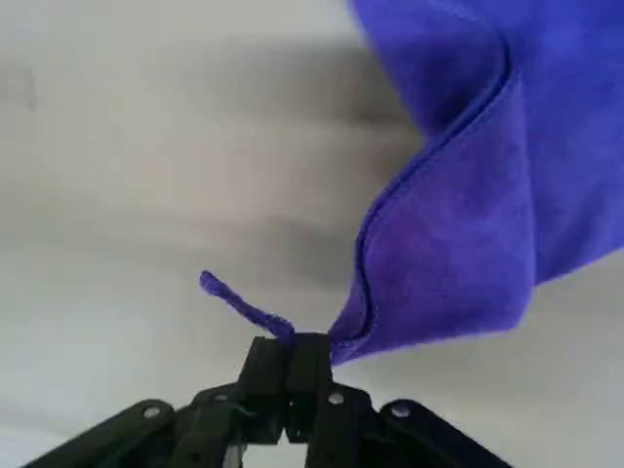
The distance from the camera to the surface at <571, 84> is 16.6 centimeters.
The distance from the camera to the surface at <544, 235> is 20.7 centimeters.
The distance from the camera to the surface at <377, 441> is 9.2 centimeters.
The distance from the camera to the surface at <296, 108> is 19.8 centimeters.
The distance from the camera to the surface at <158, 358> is 32.7 centimeters.
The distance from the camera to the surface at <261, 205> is 23.1 centimeters.
